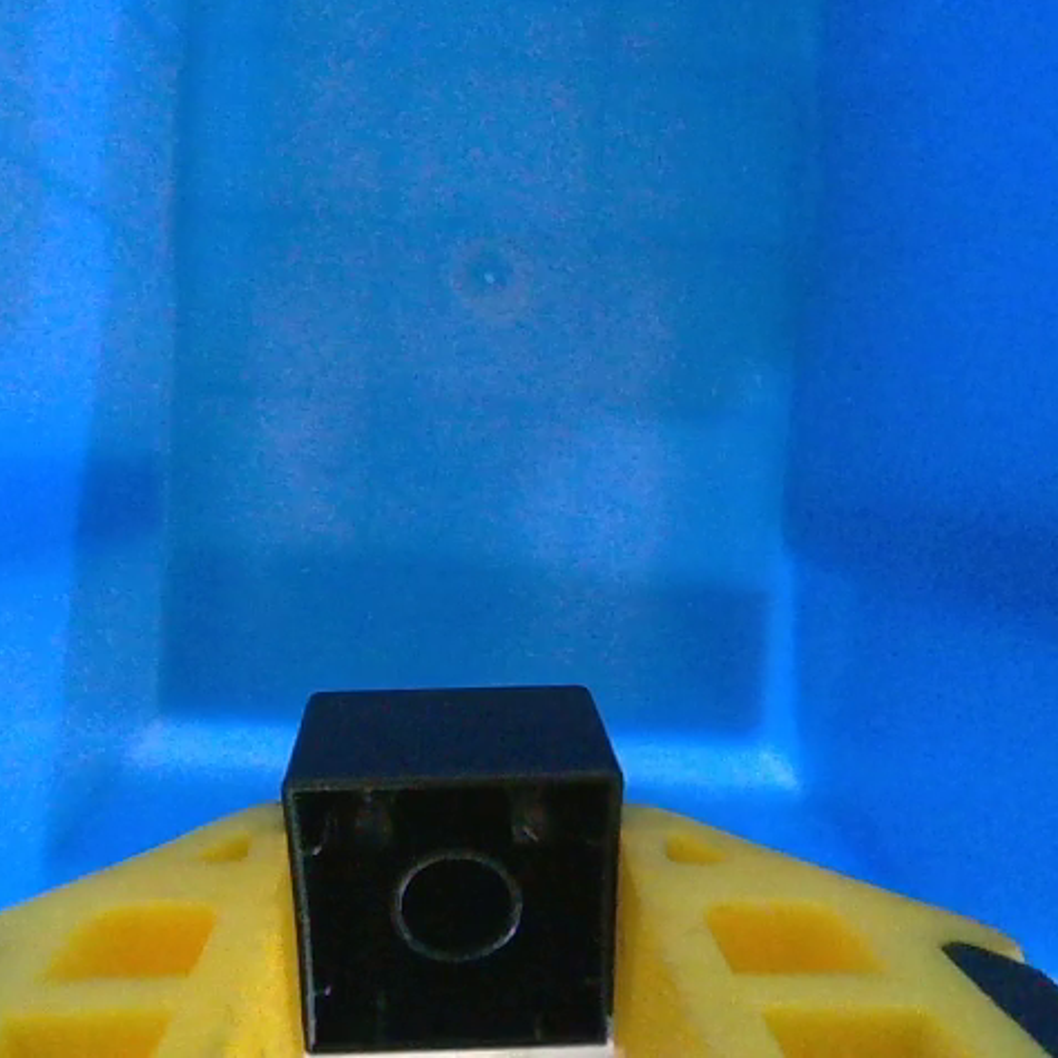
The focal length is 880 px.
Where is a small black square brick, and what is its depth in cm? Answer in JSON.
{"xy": [451, 871], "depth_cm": 8.2}
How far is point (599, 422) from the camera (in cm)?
17.3
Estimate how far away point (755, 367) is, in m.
0.17
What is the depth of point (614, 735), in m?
0.18
